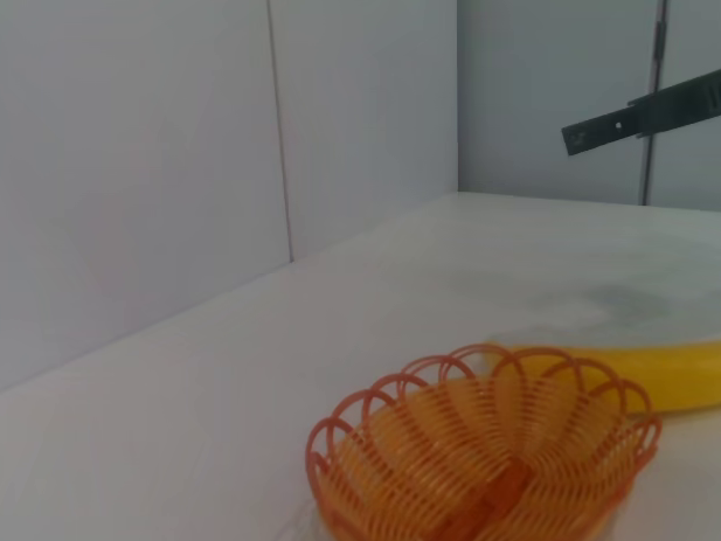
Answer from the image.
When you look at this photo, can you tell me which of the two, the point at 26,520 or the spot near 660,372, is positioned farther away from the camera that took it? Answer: The spot near 660,372.
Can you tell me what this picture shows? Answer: An orange woven basket with a looped rim sits on a white surface beside a long yellow object, with pale panels behind and a dark gripper part reaching in from the right.
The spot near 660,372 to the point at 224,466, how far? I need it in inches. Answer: Straight line: 9.7 inches.
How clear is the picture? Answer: Soft, hazy and slightly blurry
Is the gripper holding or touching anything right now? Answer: No, nothing that can be seen
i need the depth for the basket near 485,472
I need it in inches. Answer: 13.2 inches.
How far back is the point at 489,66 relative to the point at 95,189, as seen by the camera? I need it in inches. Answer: About 17.1 inches.
